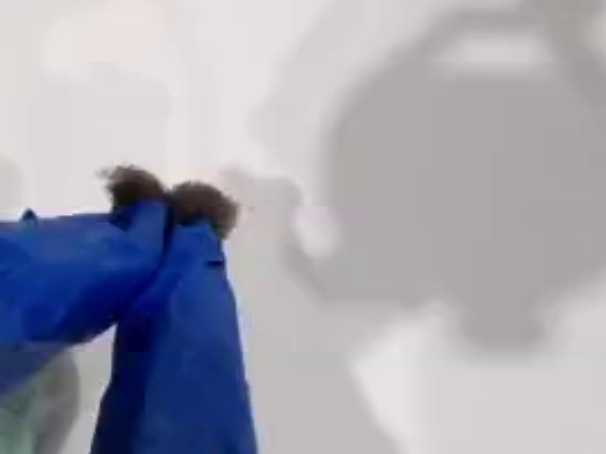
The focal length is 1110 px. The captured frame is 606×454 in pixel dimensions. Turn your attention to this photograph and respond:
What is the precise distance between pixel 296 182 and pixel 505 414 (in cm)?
6.3

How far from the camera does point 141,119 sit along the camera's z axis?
9.90 inches

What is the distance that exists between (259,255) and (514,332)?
5.4 cm

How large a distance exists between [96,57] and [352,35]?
60 millimetres

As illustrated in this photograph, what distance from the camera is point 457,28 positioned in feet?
0.776

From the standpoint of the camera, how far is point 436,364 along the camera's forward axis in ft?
0.750

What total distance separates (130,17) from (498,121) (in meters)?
0.086

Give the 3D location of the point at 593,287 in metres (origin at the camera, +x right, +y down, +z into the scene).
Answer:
(0.055, 0.012, 0.224)

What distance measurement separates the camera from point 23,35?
0.860 feet

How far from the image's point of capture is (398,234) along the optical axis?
9.21 inches

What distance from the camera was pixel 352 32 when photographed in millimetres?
242

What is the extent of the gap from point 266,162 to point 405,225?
0.033 m

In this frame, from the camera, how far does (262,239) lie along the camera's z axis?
241 mm

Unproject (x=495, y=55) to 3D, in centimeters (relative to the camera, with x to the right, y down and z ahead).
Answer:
(3.8, -3.4, 23.4)

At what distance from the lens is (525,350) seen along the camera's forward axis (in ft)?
0.739

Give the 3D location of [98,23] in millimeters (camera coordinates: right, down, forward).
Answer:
(-47, -47, 258)

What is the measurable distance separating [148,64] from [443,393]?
9.8 cm

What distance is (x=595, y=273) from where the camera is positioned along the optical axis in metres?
0.224
